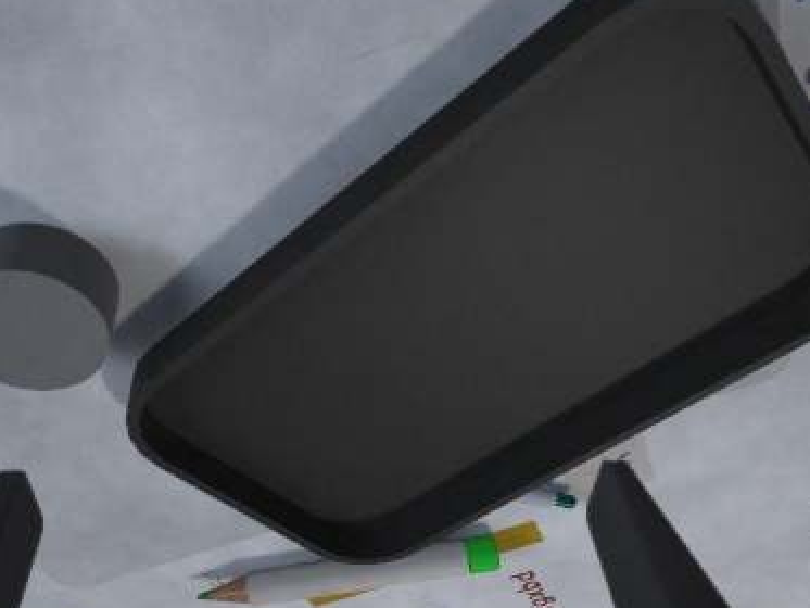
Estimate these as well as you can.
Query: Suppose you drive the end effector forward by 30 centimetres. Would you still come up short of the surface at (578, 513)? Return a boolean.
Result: False
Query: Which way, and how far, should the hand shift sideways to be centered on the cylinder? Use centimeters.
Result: Left 7.5 centimetres
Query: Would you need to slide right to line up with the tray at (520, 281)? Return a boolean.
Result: True
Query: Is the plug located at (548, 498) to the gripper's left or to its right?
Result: Right
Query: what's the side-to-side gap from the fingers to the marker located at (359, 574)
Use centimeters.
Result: Right 1.5 centimetres
